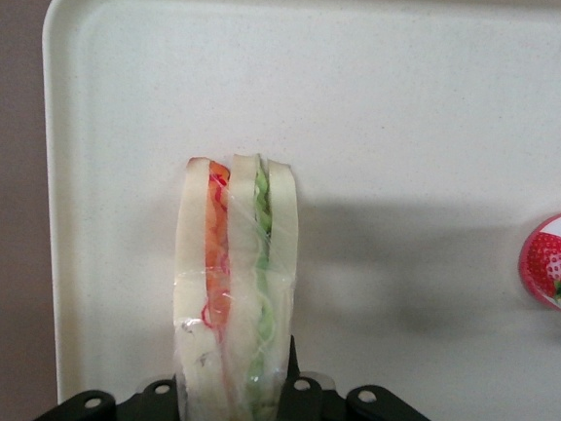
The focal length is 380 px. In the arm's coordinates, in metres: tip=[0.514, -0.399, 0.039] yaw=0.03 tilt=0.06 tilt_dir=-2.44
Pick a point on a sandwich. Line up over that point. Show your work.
Sandwich: pixel (236, 300)
Going straight down, the gripper lands at: (238, 338)
Offset right in the image ≈ 0.004 m
Offset up in the image ≈ 0.031 m
Image right, in the arm's axes = (cos(yaw), sin(yaw)) = (cos(0.03), sin(0.03)) = (1.000, 0.030)
Image up, in the arm's axes = (-sin(yaw), cos(yaw)) = (-0.030, 1.000)
Move = offset right * image right + offset up * image up = 0.004 * (1.000, 0.030) + 0.031 * (-0.030, 1.000) = (0.003, 0.031) m
Target = tip + move = (0.514, -0.399) + (0.003, 0.031) = (0.517, -0.368) m
Length of the move = sqrt(0.003^2 + 0.031^2) = 0.031 m
Lined up before the move (within 0.02 m)? 0.031 >= 0.02, so no
